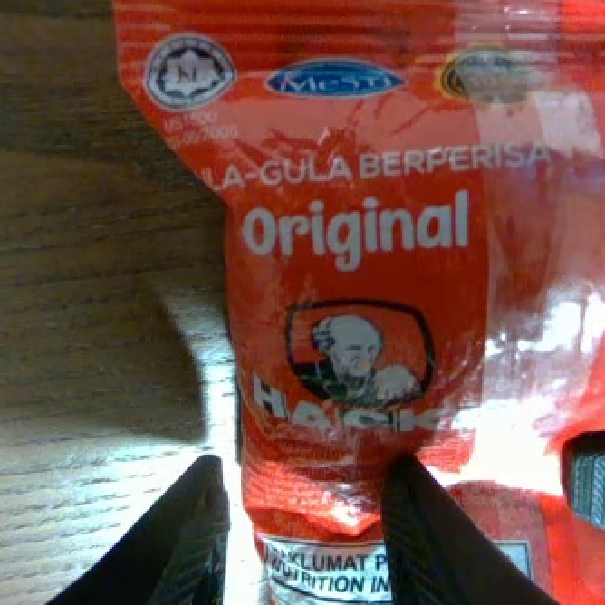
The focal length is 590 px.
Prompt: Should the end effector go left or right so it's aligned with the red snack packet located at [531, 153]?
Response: Right.

